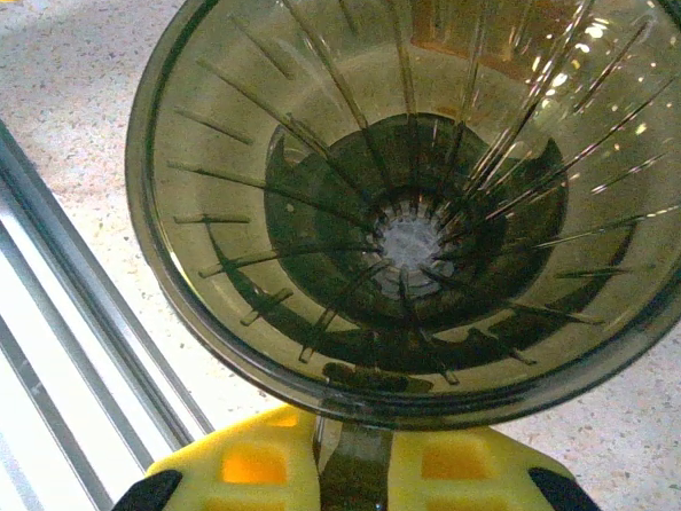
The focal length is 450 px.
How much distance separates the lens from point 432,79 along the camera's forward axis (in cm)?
12.8

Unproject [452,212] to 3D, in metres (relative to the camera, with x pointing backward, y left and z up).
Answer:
(-0.152, -0.038, 0.015)

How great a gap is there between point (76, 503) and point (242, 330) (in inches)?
9.16

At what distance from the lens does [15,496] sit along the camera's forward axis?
0.241 metres

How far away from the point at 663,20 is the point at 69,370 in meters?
0.299

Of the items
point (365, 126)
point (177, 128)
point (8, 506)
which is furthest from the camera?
point (8, 506)

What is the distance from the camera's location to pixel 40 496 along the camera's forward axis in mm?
239

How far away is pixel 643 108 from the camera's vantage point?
0.092m

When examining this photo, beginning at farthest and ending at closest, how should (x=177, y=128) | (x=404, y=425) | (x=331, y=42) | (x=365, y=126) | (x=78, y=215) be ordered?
(x=78, y=215) → (x=365, y=126) → (x=331, y=42) → (x=177, y=128) → (x=404, y=425)

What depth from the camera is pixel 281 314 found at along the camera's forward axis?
3.97 inches

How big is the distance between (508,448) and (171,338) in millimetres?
224

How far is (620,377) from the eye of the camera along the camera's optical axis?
0.224 meters

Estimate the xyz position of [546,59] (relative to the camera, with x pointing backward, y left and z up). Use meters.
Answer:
(-0.107, -0.050, 0.048)

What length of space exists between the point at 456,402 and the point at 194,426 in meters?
0.213

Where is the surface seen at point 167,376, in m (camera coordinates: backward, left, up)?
(-0.250, 0.096, -0.067)

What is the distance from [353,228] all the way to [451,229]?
0.033 metres

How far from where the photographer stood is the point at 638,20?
8.7 cm

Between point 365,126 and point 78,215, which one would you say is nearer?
point 365,126

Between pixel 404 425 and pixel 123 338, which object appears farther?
pixel 123 338

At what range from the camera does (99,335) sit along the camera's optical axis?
0.855ft

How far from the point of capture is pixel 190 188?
0.096m

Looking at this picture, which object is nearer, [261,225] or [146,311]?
[261,225]
